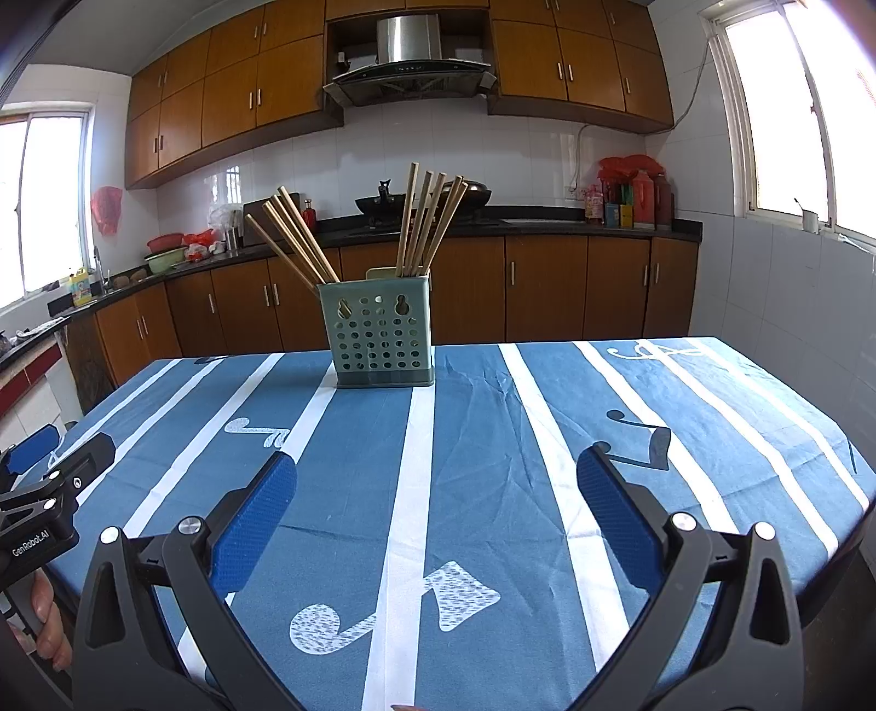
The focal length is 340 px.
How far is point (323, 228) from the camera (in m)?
1.919
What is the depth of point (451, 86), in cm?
145.1
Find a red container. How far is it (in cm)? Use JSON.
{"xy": [643, 186], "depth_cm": 146.7}
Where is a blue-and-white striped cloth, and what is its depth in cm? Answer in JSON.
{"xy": [436, 566], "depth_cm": 20.1}
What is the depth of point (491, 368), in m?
0.473
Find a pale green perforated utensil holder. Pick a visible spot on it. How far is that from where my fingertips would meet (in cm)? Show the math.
Where the fingertips would meet: pixel (440, 448), depth ≈ 12.9 cm
Pale green perforated utensil holder: pixel (381, 347), depth ≈ 41.7 cm
Ahead = object depth - fingertip depth = 41.7 - 12.9 = 28.8 cm
Right of the fingertips ≈ -7.0 cm
Down from the fingertips ≈ -4.7 cm
Distance = √(ahead² + right² + down²) = √(28.8² + (-7.0)² + (-4.7)²) = 30.0 cm
